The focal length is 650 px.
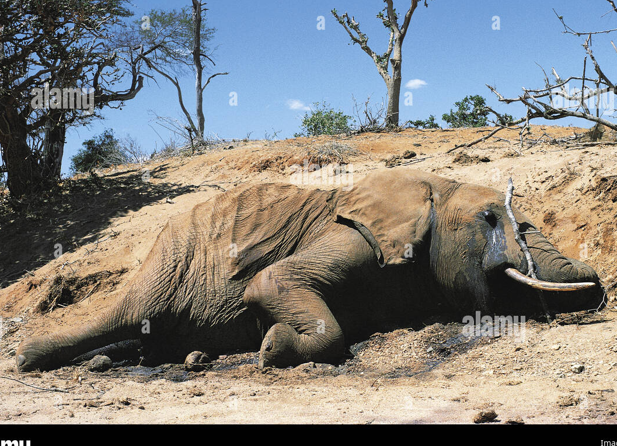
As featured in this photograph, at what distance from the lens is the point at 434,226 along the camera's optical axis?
21.3ft

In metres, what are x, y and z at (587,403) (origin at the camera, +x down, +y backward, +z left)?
(1.09, -3.96, -1.70)

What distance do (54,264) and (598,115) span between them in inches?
342

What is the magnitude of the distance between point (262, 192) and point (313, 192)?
0.58 metres

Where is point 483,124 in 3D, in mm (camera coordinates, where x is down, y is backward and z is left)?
(-2748, -18015, -4894)

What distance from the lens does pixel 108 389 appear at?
5708mm

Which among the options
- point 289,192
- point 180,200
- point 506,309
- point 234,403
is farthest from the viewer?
point 180,200

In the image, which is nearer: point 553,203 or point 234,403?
point 234,403

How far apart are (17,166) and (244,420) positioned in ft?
38.3

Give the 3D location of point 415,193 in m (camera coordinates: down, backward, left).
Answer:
(-0.30, -6.67, -1.10)

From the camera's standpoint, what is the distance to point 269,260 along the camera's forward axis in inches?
274

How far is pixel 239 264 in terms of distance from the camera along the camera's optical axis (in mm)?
6967

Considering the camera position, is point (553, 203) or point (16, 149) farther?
point (16, 149)

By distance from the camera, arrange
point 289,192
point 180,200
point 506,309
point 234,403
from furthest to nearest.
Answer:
point 180,200 > point 289,192 > point 506,309 > point 234,403

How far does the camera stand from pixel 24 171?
14083 millimetres

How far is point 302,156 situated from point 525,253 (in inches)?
272

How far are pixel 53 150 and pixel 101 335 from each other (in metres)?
9.32

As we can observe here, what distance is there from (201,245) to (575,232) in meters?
4.08

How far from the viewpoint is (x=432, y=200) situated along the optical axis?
667 cm

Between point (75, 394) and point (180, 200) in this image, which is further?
point (180, 200)

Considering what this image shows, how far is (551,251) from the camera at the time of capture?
606 centimetres

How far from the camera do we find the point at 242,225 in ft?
23.5

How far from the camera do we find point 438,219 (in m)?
6.53
